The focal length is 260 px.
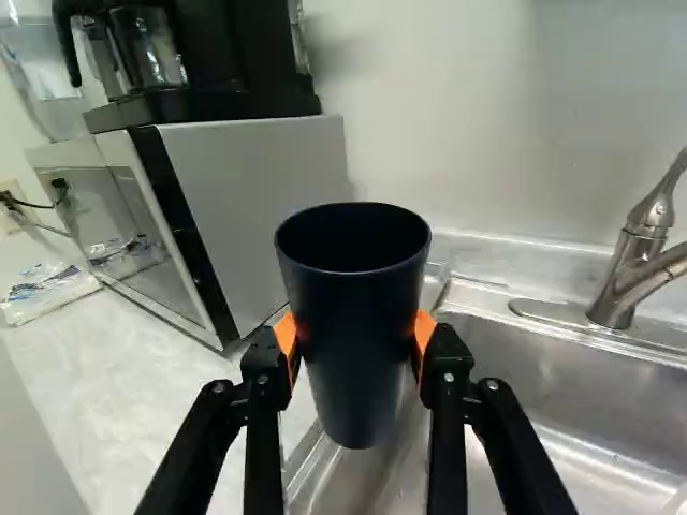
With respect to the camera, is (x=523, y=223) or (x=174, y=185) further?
(x=523, y=223)

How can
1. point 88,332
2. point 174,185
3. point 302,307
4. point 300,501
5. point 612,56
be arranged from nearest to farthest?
point 302,307 < point 300,501 < point 174,185 < point 612,56 < point 88,332

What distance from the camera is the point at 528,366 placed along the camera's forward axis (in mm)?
434

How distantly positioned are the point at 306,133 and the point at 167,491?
453mm

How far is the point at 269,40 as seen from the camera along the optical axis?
366 millimetres

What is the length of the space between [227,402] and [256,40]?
0.45 m

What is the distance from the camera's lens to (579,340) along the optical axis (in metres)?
0.39

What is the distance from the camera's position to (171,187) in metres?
0.27

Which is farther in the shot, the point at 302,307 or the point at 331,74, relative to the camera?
the point at 331,74

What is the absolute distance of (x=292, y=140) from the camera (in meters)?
0.40

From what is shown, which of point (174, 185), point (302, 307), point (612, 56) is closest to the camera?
point (302, 307)

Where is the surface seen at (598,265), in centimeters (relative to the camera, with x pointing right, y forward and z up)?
(42.5, 43.6, 0.4)

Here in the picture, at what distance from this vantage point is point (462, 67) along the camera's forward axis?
42.6cm

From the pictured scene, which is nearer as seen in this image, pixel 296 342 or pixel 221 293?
pixel 296 342

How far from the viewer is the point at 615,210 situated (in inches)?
16.16

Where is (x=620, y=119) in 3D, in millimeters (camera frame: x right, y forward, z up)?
(393, 360, 218)

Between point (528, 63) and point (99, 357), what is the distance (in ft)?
2.75

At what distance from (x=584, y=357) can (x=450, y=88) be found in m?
0.49

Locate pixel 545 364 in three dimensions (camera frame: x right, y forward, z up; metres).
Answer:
(0.319, 0.419, -0.160)

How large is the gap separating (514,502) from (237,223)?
366 millimetres

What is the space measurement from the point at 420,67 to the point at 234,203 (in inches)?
16.04

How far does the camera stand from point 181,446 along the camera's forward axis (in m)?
0.09

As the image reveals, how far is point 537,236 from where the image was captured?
0.48 metres
